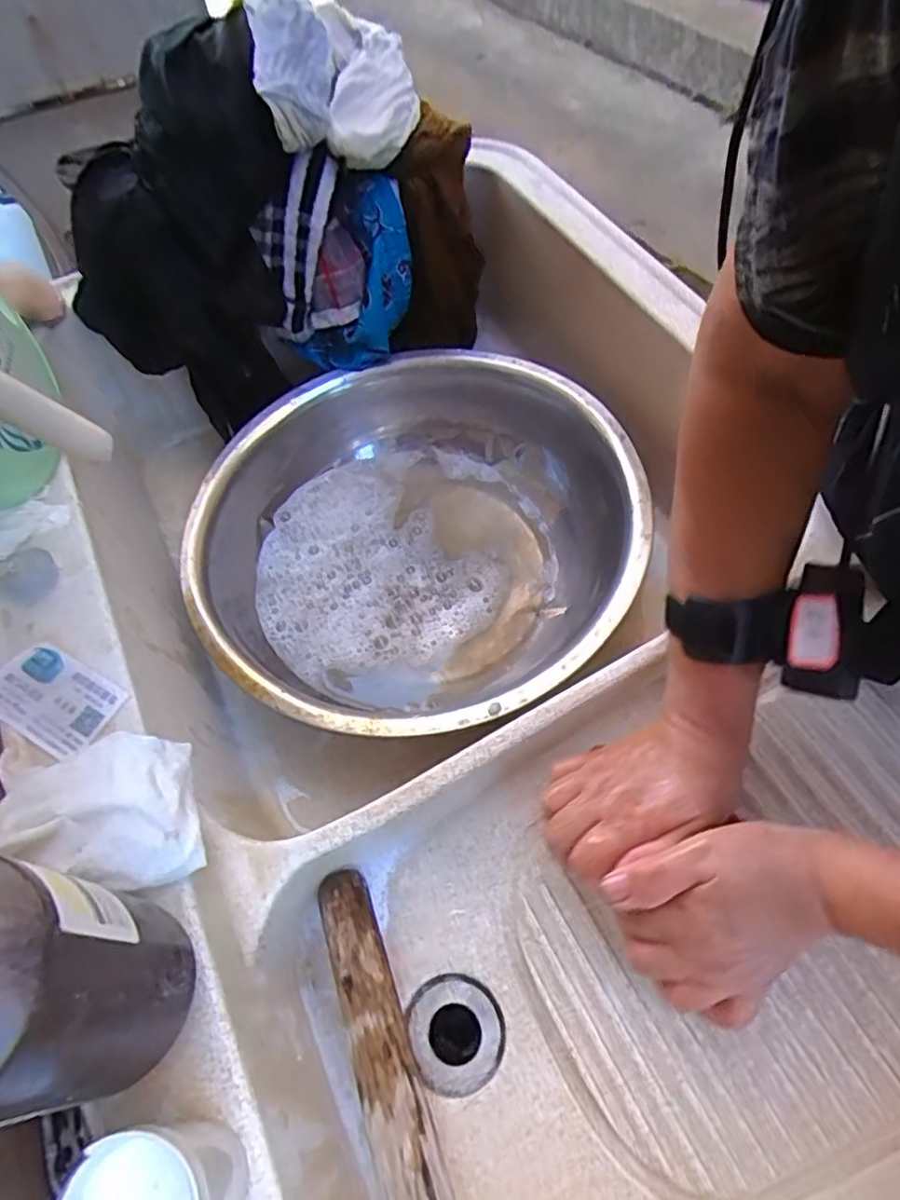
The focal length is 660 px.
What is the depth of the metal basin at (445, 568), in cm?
62.1
